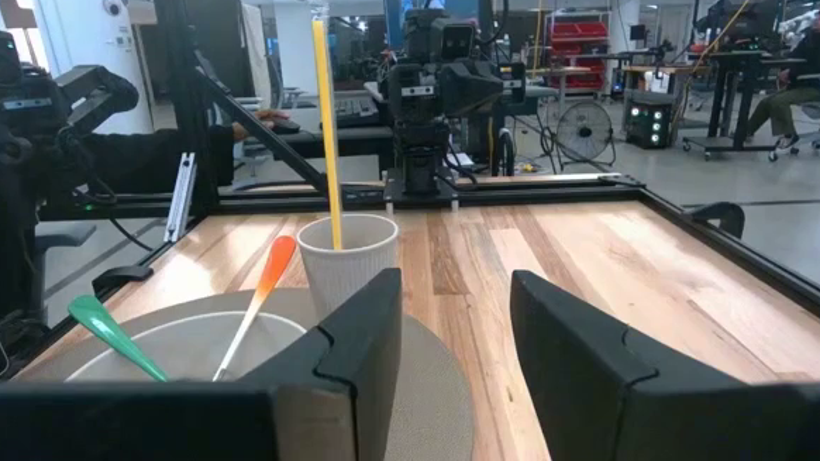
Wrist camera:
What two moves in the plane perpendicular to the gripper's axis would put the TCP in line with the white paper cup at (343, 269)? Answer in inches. Left: 2.5 in, then down: 4.2 in.
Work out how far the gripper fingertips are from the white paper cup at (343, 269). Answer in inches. Approx. 9.6 in.
